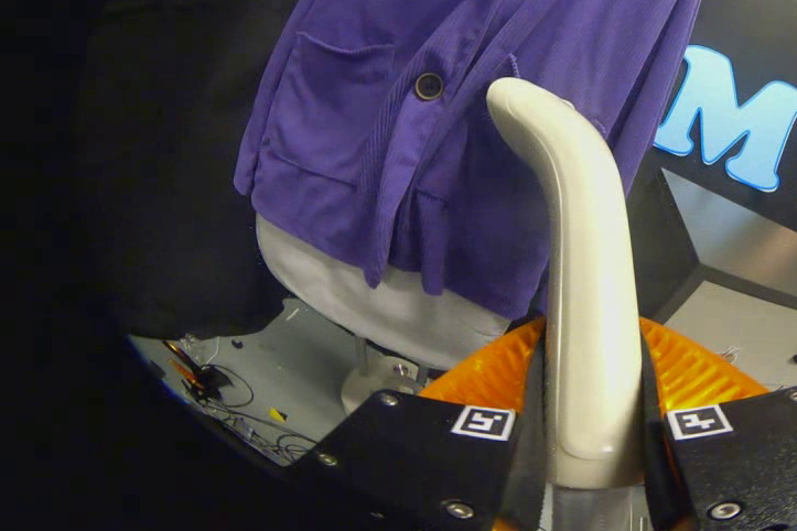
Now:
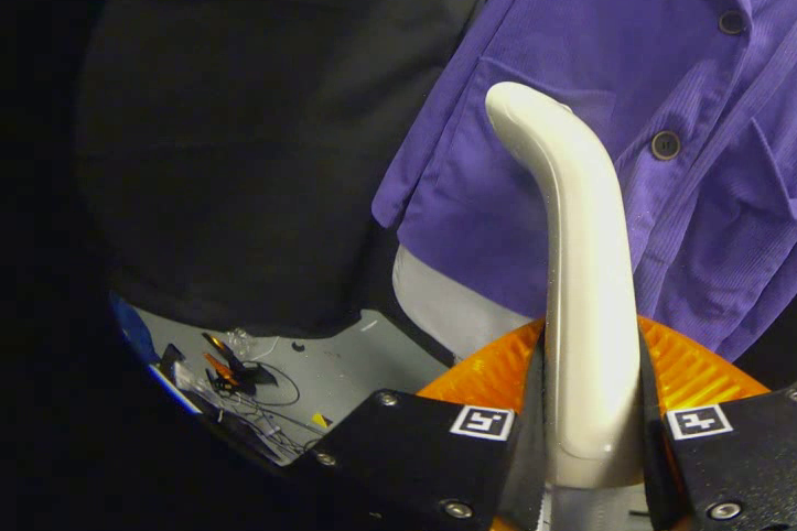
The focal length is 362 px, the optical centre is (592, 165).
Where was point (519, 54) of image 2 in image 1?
[325, 25]
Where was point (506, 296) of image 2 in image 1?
[332, 247]
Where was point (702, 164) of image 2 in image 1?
[460, 100]
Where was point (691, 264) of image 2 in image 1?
[474, 201]
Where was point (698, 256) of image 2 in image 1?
[478, 191]
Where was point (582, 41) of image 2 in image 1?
[371, 5]
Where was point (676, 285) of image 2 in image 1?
[466, 223]
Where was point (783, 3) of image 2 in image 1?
out of view
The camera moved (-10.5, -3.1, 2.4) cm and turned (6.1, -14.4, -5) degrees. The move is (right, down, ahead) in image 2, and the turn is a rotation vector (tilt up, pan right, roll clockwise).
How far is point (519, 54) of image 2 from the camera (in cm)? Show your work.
Same point in image 1: (325, 25)
Lens distortion: too large to triangulate
Depth by eye ≈ 28.7 cm
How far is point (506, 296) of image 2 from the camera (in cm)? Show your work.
Same point in image 1: (332, 247)
Lens distortion: too large to triangulate
Depth by eye ≈ 28.3 cm
